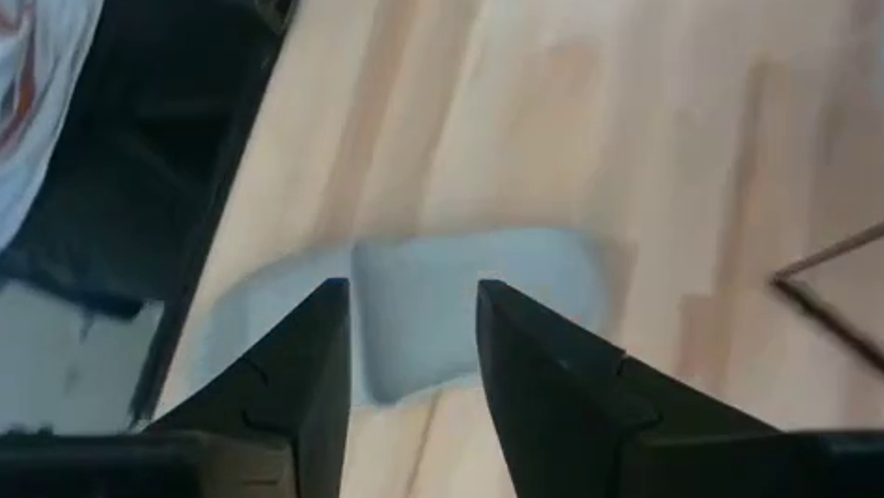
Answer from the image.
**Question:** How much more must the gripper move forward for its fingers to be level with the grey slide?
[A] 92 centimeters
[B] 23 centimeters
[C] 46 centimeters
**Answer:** [B]

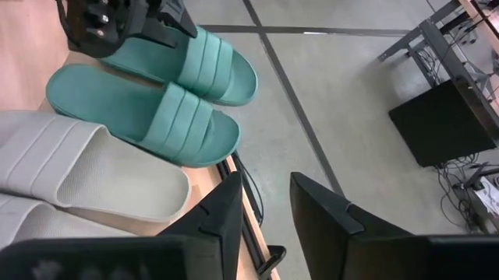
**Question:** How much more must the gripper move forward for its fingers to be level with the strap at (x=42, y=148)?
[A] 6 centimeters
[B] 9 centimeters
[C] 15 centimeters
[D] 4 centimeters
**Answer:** [C]

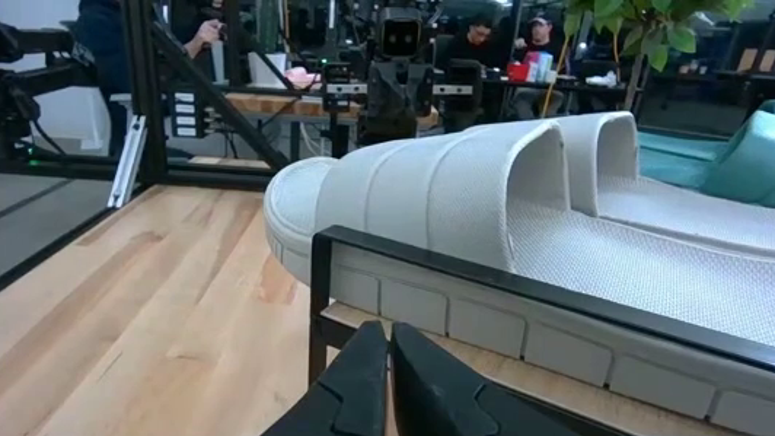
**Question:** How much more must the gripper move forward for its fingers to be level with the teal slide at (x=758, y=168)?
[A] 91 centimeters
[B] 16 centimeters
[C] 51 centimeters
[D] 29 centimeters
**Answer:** [B]

